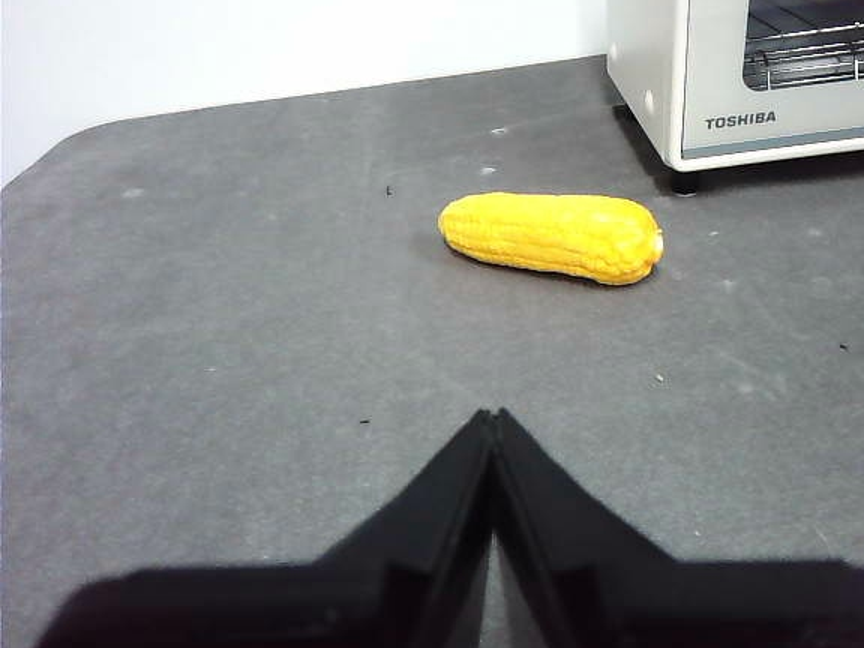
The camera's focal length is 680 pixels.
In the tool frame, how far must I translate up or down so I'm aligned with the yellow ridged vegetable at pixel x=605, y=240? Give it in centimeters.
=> It's 2.5 cm down.
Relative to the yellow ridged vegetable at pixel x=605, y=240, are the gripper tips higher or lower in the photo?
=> The gripper tips are lower in the photo.
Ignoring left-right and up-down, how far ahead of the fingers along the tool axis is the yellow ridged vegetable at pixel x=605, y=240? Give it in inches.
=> Still 9.1 in.
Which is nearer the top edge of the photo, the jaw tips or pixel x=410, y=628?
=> The jaw tips are nearer the top of the photo than pixel x=410, y=628.
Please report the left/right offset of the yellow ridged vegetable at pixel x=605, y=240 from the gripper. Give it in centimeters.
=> My estimate is 5.8 cm right.
